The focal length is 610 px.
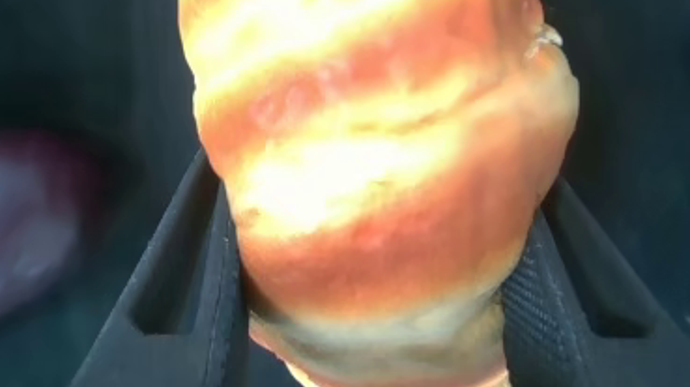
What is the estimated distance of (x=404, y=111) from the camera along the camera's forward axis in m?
0.082

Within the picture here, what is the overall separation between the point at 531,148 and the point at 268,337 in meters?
0.052

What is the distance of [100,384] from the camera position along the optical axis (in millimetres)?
72

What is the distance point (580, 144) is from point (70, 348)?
0.535 feet

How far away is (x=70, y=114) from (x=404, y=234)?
0.112 meters

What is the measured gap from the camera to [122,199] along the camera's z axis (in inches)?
6.59

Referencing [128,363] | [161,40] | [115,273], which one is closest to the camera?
[128,363]

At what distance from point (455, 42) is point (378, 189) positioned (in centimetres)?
2.2

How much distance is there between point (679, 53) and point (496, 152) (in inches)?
3.52

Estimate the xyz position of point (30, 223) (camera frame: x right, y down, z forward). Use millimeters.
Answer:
(-72, 7, 137)

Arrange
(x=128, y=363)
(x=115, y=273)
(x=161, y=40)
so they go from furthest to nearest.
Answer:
(x=115, y=273)
(x=161, y=40)
(x=128, y=363)

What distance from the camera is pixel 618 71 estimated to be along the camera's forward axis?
14.9 cm

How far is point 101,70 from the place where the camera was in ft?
0.495

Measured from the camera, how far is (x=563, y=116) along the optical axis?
0.305ft

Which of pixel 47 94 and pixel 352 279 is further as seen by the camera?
pixel 47 94

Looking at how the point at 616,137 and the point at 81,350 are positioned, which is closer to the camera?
the point at 616,137

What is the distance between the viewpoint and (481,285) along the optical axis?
9.2 centimetres

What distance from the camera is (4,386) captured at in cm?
19.8

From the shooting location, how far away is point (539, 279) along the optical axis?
0.293ft

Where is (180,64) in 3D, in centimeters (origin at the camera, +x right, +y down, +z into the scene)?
(-4.1, -3.2, 15.0)

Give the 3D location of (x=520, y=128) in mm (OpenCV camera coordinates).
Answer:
(25, -9, 87)

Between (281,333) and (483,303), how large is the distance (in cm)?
3.2

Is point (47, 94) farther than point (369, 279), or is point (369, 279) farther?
point (47, 94)
